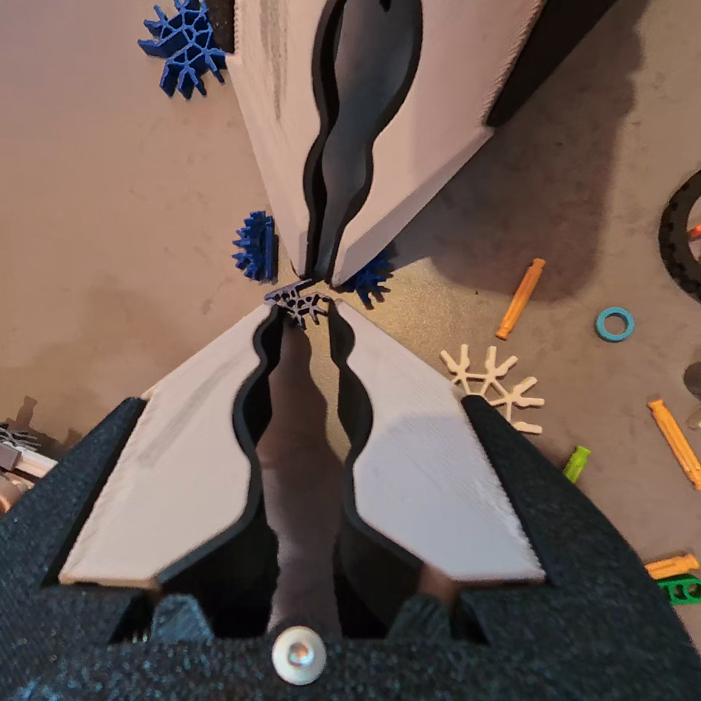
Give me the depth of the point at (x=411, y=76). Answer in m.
That's 0.105 meters.
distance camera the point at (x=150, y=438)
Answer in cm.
It's roughly 8.2 centimeters from the lens.
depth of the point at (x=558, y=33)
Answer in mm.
The point at (x=558, y=33) sits about 93 millimeters away.
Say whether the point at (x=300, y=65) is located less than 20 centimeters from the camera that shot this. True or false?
True.
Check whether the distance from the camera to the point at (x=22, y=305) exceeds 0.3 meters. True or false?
False.
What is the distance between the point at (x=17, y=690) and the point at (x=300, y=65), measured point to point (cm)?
My estimate is 11.8 centimeters.
